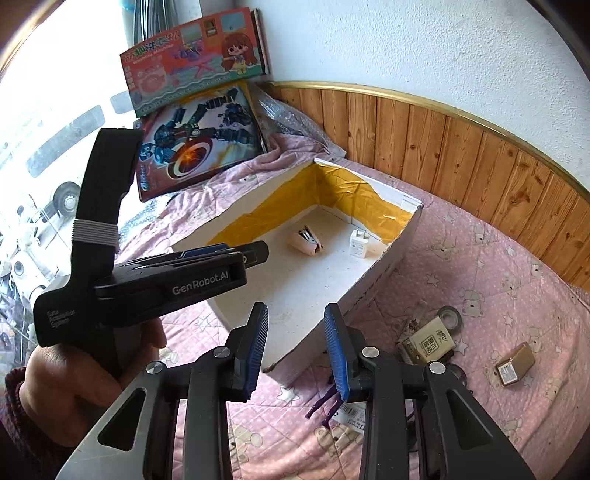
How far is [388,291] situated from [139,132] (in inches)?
14.34

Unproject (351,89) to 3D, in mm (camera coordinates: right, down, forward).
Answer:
(148, -425, 475)

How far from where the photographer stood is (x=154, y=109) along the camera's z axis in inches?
21.88

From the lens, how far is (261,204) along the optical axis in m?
0.382

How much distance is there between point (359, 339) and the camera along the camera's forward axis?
8.9 cm

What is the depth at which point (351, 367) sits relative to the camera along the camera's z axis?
7.3 centimetres

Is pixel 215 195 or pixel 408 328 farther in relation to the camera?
pixel 215 195

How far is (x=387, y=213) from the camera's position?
358 millimetres

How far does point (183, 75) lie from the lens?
0.516 metres

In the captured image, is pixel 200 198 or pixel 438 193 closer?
pixel 438 193

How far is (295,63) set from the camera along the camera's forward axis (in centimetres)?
52.7

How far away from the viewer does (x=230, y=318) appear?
33.5 cm

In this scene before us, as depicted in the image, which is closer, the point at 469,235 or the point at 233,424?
the point at 233,424

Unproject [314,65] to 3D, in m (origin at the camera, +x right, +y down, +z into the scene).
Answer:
(0.056, -0.535, 0.495)

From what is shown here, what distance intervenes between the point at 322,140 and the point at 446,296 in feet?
1.845

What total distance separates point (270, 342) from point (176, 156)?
24.09 inches

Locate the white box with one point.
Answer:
[384,266]

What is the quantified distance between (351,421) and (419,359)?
11.5 centimetres
